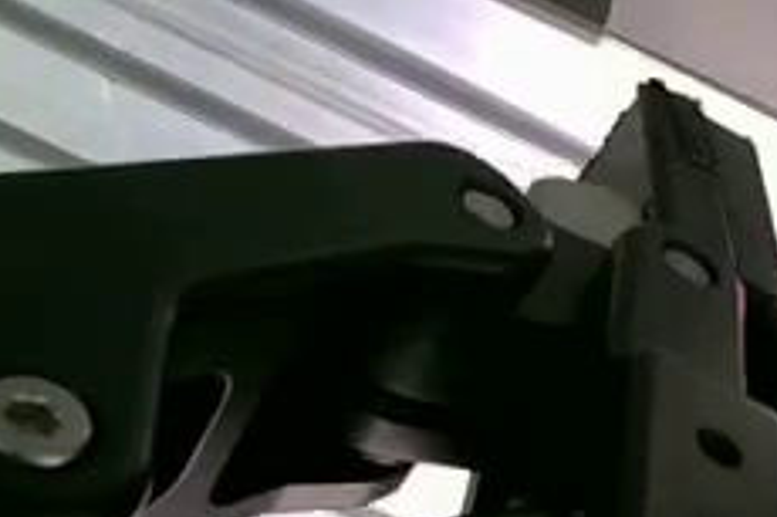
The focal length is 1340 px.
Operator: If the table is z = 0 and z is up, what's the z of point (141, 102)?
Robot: 0.0 cm
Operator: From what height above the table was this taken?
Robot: 33.8 cm
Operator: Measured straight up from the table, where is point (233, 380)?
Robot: 26.2 cm
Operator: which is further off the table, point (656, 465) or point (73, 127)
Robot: Point (656, 465)
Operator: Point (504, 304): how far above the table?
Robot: 24.7 cm
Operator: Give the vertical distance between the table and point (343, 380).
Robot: 25.4 cm
